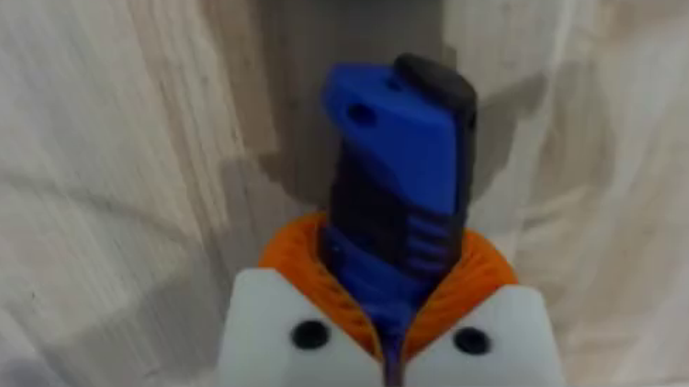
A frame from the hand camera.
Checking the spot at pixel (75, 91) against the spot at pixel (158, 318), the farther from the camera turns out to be the spot at pixel (158, 318).
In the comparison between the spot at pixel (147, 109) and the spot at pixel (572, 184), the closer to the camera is the spot at pixel (147, 109).
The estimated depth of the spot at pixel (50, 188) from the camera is 19.5 centimeters.
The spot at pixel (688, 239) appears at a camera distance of 24.2 centimeters.
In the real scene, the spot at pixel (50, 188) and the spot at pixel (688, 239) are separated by 28.0 centimeters, point to point.
